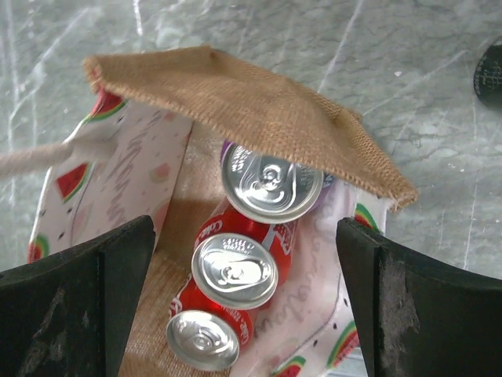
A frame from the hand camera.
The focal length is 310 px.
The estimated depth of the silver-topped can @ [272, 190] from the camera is 163 mm.
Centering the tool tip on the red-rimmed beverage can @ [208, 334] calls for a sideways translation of 30 mm to the left.
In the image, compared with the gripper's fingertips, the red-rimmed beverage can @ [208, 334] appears lower.
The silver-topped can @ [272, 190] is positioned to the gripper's right.
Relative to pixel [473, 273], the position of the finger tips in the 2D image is higher.
